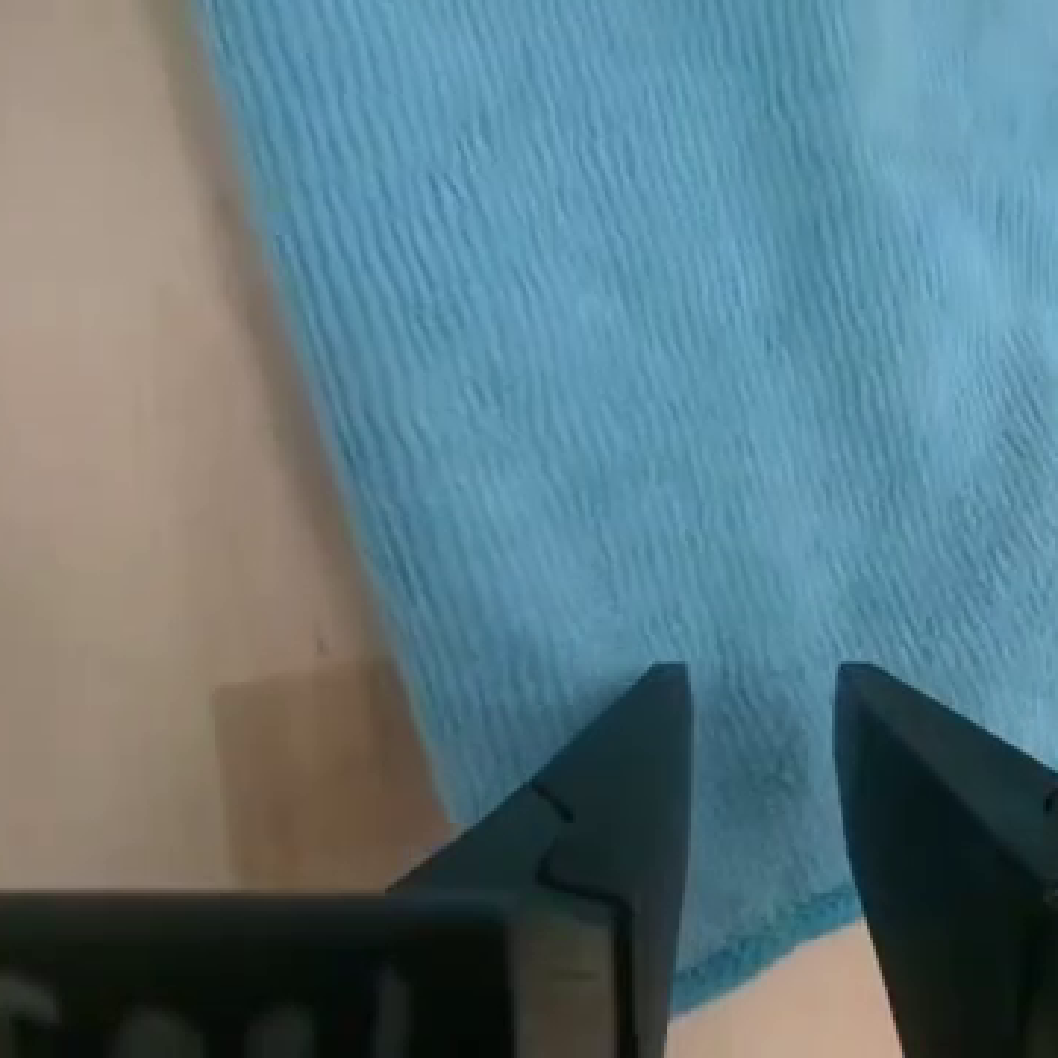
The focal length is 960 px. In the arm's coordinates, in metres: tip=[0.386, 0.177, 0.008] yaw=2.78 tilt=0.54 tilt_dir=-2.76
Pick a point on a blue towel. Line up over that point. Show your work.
Blue towel: at (780, 280)
Where the gripper would land: (729, 683)
Offset right in the picture: about 0.009 m
Offset up in the picture: about 0.052 m
Picture right, in the arm's axes = (cos(yaw), sin(yaw)) = (cos(2.78), sin(2.78)) = (-0.935, 0.354)
Picture up, in the arm's axes = (-sin(yaw), cos(yaw)) = (-0.354, -0.935)
Move = offset right * picture right + offset up * picture up = 0.009 * (-0.935, 0.354) + 0.052 * (-0.354, -0.935) = (-0.027, -0.045) m
Target = tip + move = (0.386, 0.177) + (-0.027, -0.045) = (0.359, 0.132) m
Distance to move = sqrt((-0.027)^2 + (-0.045)^2) = 0.052 m
Lined up to begin with (within 0.02 m)? 0.052 >= 0.02, so no
